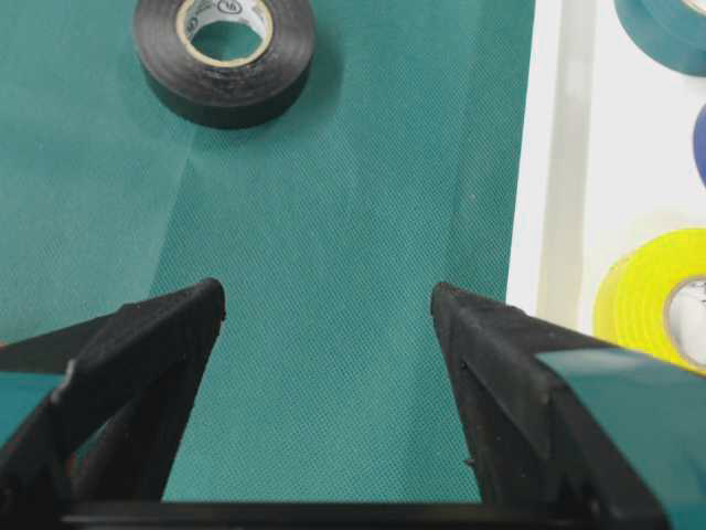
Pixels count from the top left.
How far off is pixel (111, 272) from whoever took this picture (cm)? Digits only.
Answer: 26.4
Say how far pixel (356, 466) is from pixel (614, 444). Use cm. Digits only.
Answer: 18.4
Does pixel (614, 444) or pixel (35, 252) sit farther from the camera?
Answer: pixel (35, 252)
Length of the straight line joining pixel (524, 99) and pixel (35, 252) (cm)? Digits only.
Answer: 20.6
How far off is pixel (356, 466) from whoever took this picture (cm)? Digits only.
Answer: 25.4
